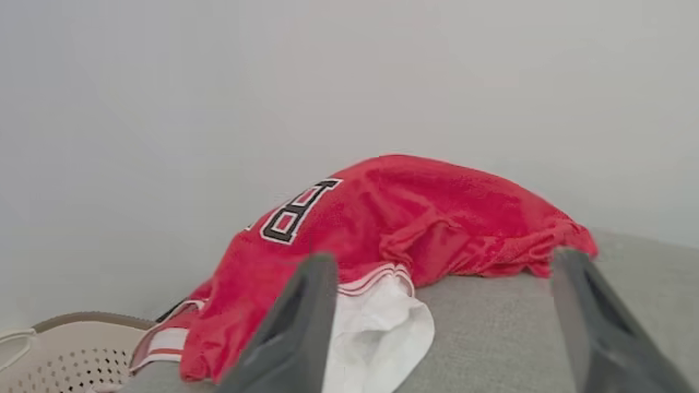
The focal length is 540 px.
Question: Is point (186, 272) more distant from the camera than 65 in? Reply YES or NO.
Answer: NO

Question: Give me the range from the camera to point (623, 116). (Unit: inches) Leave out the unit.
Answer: 22.5

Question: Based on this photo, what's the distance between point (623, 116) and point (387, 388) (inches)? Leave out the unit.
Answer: 17.1

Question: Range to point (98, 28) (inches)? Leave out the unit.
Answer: 28.6

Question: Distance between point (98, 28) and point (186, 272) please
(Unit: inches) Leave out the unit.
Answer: 15.8

